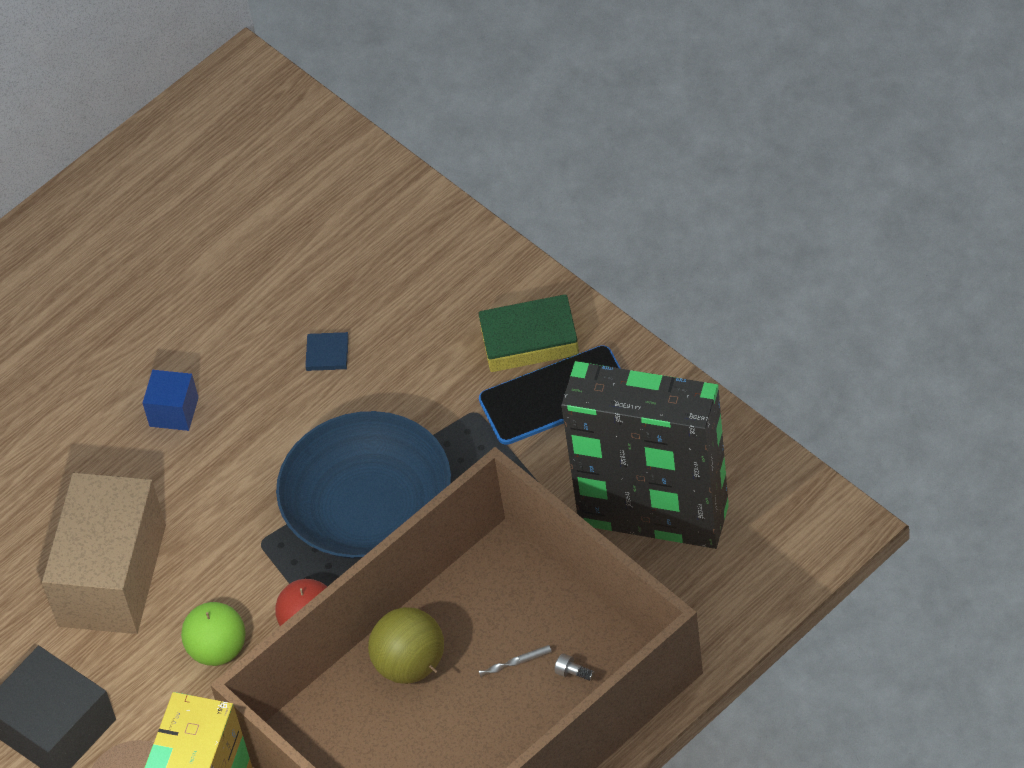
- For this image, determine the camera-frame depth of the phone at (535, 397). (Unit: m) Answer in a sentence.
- That's 4.15 meters.
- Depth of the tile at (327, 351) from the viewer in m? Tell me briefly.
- Depth: 4.22 meters.
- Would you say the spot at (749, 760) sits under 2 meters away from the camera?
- no
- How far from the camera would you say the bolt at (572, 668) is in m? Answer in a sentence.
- The bolt at (572, 668) sits about 3.93 meters away.
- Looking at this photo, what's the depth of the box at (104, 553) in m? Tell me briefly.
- 3.99 meters.
